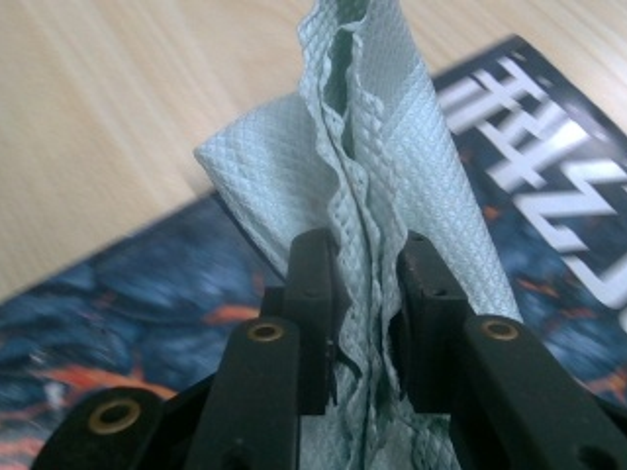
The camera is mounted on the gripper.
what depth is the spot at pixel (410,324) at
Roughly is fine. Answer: 8 centimeters
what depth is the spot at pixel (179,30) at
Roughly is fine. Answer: 16 centimeters
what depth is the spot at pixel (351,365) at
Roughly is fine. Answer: 8 centimeters
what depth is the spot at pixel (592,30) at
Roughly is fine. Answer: 18 centimeters
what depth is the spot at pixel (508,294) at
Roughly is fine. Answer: 10 centimeters
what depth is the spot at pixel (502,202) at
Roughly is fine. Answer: 13 centimeters
